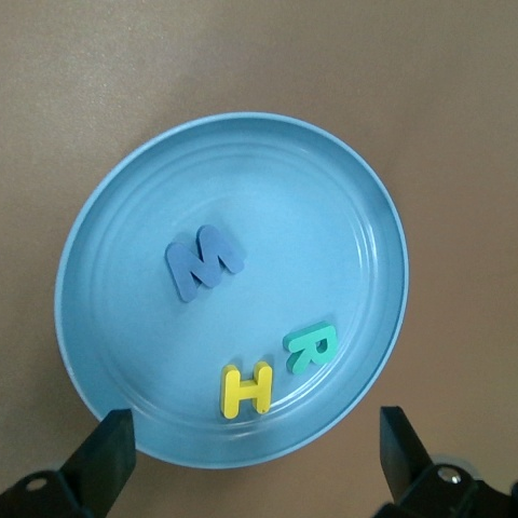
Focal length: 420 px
Relative to where the gripper currently aims, the blue plate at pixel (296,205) lies 1.8 cm to the right and 8.2 cm up.
The approach depth from the fingertips to the blue plate is about 9.5 cm.
